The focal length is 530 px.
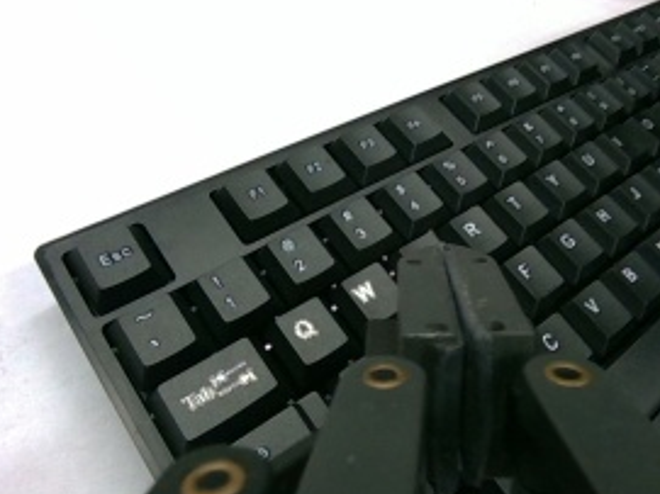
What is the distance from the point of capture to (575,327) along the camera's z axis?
5.41 inches

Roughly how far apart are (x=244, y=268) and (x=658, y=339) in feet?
0.375

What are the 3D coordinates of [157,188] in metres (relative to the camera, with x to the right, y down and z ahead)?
(-0.053, -0.018, 0.172)

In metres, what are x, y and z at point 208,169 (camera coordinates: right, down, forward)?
(-0.039, -0.025, 0.178)

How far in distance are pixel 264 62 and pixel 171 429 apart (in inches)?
5.78

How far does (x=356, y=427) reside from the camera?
0.060 meters

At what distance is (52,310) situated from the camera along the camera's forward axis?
0.146 m

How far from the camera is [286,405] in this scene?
122mm

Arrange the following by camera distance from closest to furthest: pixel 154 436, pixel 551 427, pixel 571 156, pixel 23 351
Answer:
1. pixel 551 427
2. pixel 154 436
3. pixel 23 351
4. pixel 571 156

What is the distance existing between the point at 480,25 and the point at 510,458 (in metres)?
0.223

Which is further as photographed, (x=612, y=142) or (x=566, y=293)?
(x=612, y=142)

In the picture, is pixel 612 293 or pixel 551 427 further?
pixel 612 293

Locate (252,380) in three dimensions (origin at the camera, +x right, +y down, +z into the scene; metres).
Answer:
(-0.017, 0.030, 0.119)

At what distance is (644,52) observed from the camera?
0.697 feet

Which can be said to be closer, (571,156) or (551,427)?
(551,427)

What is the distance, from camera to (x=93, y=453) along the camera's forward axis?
12.7 cm

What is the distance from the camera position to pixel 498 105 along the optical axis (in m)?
0.176

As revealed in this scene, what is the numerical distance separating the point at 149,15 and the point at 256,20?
0.041 meters

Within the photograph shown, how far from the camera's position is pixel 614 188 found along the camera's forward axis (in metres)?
0.171

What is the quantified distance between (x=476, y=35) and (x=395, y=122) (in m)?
0.106

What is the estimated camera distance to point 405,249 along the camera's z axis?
142mm

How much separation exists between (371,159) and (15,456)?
0.371 ft

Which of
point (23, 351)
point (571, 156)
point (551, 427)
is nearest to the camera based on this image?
point (551, 427)
